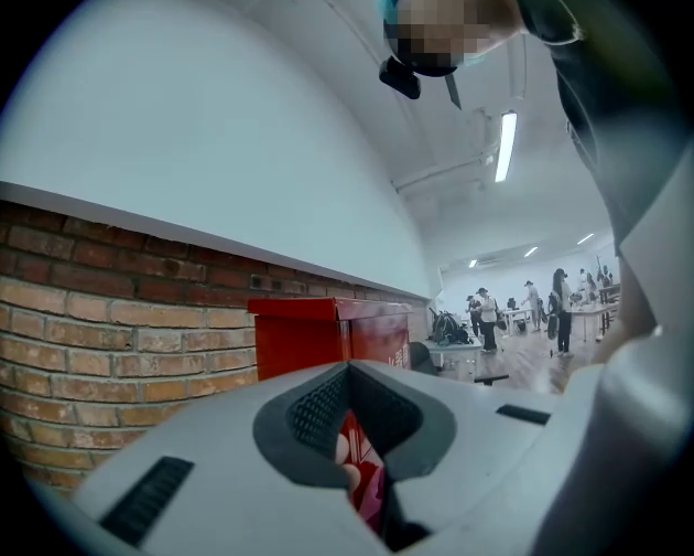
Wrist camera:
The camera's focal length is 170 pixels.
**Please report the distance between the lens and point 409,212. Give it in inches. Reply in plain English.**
Along the camera's viewing axis, point 409,212 is 102.2 in out.

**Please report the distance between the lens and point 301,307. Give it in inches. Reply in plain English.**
Along the camera's viewing axis, point 301,307 is 7.2 in out.

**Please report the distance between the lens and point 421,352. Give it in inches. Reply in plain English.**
Along the camera's viewing axis, point 421,352 is 43.7 in out.

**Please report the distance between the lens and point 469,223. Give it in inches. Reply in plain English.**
Along the camera's viewing axis, point 469,223 is 104.9 in out.

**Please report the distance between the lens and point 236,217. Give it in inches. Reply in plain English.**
Along the camera's viewing axis, point 236,217 is 13.1 in out.

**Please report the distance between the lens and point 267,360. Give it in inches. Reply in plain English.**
Along the camera's viewing axis, point 267,360 is 8.9 in out.

